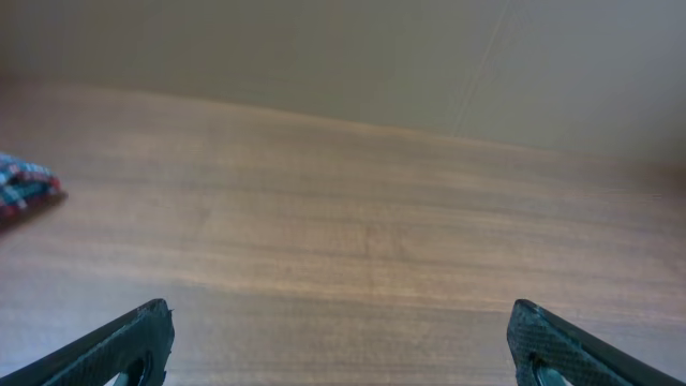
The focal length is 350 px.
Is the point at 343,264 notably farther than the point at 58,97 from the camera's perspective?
No

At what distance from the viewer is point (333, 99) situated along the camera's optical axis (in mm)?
581

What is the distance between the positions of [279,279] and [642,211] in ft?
1.800

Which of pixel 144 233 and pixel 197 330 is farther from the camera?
pixel 144 233

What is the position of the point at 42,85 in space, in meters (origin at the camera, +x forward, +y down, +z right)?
(0.519, -0.164, -0.455)

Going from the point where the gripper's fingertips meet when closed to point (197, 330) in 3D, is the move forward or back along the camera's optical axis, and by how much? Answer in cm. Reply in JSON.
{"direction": "forward", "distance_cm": 15.1}

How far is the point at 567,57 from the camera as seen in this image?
21.37 inches

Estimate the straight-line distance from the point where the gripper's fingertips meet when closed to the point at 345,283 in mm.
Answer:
215

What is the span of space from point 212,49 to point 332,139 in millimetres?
230

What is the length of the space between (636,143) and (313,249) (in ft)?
2.188

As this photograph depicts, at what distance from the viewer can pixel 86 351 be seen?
0.065 meters

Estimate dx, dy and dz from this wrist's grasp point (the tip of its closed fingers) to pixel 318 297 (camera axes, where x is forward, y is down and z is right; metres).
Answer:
(0.193, 0.052, -0.020)

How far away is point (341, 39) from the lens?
1.717 feet

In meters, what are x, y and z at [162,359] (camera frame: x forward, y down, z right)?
(0.091, 0.043, -0.048)

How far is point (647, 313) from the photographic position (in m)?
0.339

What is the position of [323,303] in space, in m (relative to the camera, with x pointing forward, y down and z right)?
(0.284, 0.090, -0.017)

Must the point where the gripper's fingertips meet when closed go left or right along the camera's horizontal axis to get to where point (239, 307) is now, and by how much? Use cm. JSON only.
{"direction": "left", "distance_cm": 8.0}

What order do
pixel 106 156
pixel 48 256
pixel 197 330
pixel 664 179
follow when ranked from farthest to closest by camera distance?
pixel 664 179
pixel 106 156
pixel 48 256
pixel 197 330

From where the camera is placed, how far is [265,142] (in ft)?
1.609

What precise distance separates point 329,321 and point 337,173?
22.2cm

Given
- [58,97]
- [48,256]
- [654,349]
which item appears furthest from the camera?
[58,97]

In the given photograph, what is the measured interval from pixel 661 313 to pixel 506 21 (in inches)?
16.40

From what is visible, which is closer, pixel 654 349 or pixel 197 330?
pixel 197 330

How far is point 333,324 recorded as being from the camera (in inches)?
10.61

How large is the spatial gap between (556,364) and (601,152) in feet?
2.416

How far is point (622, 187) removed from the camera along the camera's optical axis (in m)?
0.573

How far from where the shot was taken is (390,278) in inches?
12.61
